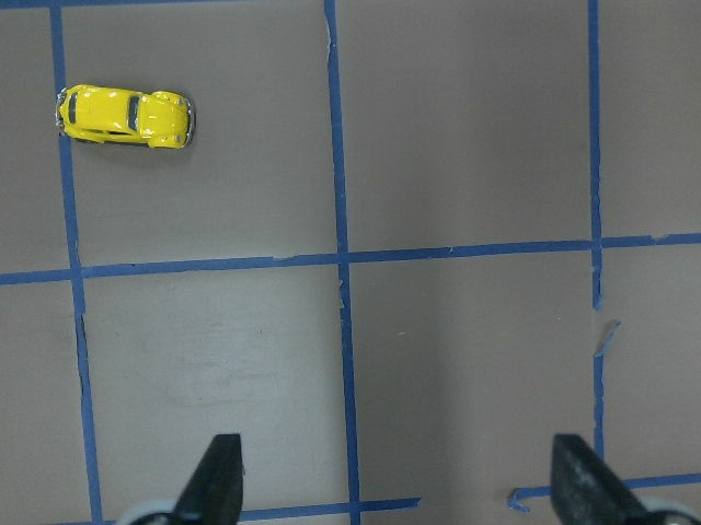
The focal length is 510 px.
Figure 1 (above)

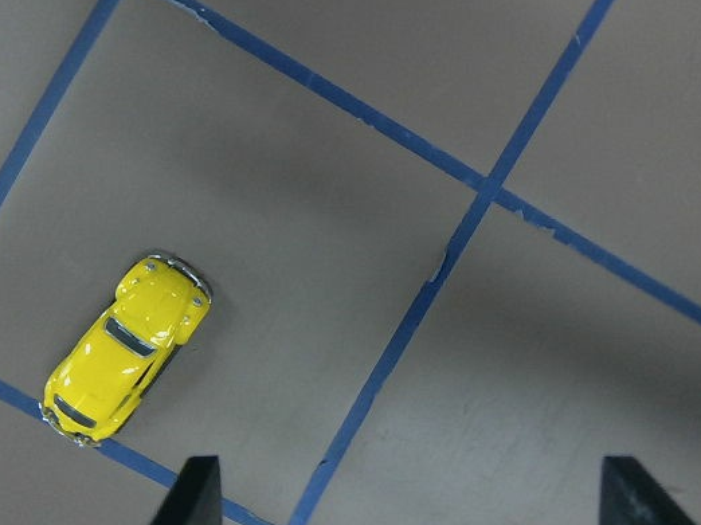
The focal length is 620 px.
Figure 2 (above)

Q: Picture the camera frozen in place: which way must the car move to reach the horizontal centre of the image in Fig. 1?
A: Right.
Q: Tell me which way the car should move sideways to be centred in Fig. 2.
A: Right.
